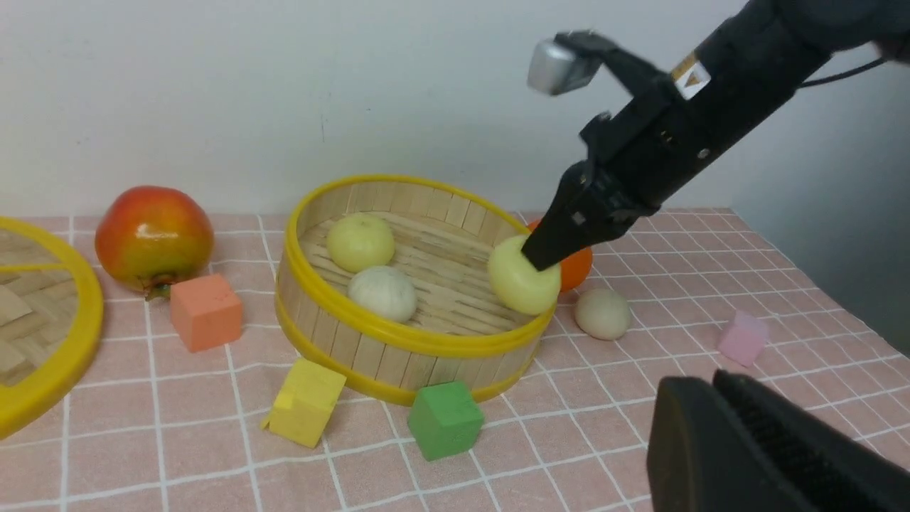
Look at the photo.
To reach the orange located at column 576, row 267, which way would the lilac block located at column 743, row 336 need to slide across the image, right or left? left
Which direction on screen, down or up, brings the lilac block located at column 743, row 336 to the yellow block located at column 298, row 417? down
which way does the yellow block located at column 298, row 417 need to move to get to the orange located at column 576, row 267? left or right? right
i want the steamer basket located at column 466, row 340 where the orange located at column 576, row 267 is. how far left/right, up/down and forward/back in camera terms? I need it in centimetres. right 10.6 centimeters, up 4.9 centimeters, forward 16.4 centimeters
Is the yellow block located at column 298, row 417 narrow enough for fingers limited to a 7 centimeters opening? yes
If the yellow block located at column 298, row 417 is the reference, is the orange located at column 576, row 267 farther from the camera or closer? farther
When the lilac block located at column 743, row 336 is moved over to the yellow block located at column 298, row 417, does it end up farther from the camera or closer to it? closer
